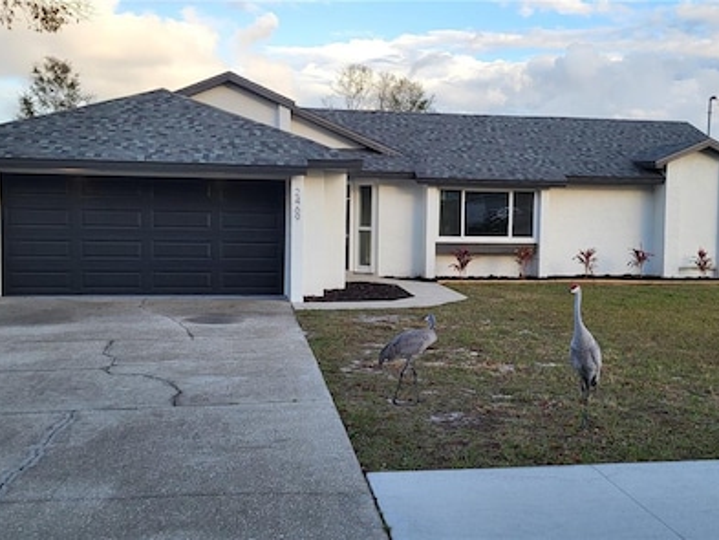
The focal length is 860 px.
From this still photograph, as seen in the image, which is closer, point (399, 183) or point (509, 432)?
point (509, 432)

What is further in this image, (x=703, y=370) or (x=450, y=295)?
(x=450, y=295)

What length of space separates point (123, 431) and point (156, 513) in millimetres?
1833

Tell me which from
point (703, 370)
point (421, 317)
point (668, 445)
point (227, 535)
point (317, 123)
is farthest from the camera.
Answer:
point (317, 123)

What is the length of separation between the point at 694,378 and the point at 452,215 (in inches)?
474

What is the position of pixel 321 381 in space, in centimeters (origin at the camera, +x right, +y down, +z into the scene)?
(-36, 106, 820)

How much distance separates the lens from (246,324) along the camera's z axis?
39.7 ft

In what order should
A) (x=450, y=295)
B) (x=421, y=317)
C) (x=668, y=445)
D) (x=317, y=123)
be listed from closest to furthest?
(x=668, y=445)
(x=421, y=317)
(x=450, y=295)
(x=317, y=123)

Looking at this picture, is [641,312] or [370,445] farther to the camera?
[641,312]

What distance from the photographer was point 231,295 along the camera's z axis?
15.7 m

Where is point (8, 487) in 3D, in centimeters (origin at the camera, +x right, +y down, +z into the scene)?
(-206, 128, 520)

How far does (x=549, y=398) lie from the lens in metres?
7.57

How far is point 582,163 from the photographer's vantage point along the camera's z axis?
21.0m

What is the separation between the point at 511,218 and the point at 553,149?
9.30ft

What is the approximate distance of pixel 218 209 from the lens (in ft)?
51.3

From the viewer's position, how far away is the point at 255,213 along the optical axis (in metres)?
15.8

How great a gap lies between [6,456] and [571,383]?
497 centimetres

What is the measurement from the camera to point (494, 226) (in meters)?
20.4

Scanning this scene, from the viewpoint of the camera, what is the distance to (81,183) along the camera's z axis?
1528 centimetres

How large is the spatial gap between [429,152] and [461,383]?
13476 mm

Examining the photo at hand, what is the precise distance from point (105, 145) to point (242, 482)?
419 inches

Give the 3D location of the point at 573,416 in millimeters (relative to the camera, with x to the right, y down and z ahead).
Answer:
(1743, 1192, 6906)

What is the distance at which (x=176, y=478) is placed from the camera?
17.5ft
